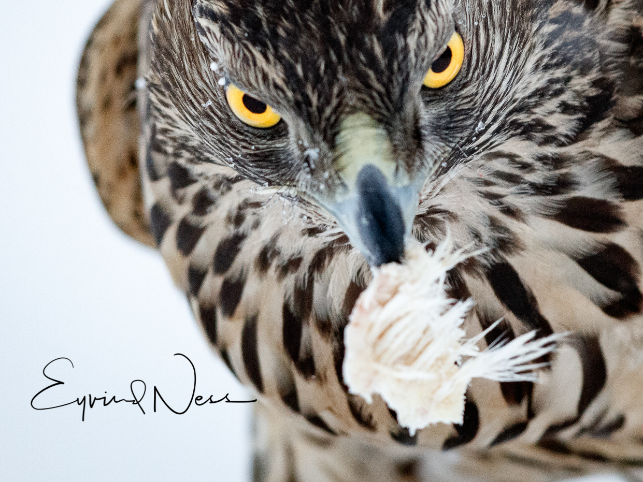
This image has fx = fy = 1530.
The estimated depth of the white downy feather from the camera is 28.5 centimetres.
